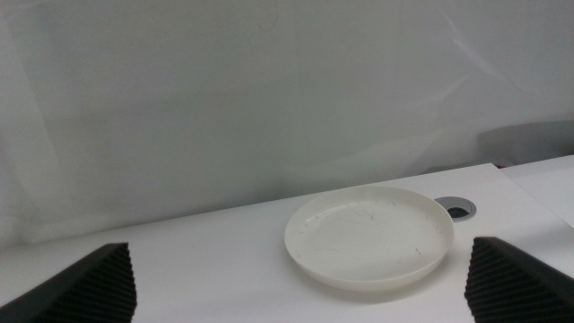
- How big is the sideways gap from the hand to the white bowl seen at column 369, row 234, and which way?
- From here, 8.8 centimeters right.
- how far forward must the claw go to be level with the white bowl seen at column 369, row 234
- Still 30.4 centimeters.
